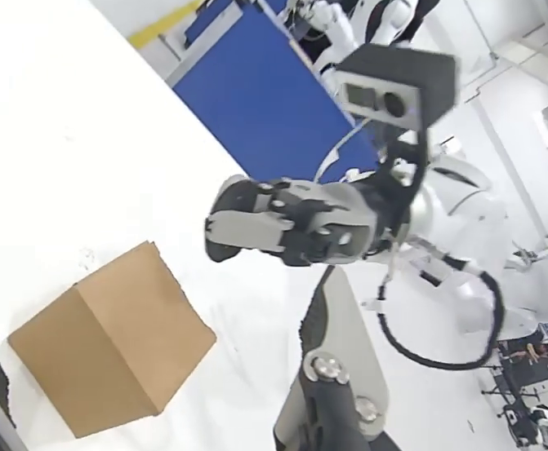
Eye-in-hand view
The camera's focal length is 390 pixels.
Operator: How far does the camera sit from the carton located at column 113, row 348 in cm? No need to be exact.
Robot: 18
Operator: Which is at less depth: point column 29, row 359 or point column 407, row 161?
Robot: point column 29, row 359
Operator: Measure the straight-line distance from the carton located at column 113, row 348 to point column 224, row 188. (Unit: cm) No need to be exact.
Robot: 14
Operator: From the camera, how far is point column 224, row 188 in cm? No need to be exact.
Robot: 28
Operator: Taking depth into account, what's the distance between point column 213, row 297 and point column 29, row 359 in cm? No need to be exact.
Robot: 24
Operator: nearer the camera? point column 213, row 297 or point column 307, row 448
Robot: point column 307, row 448
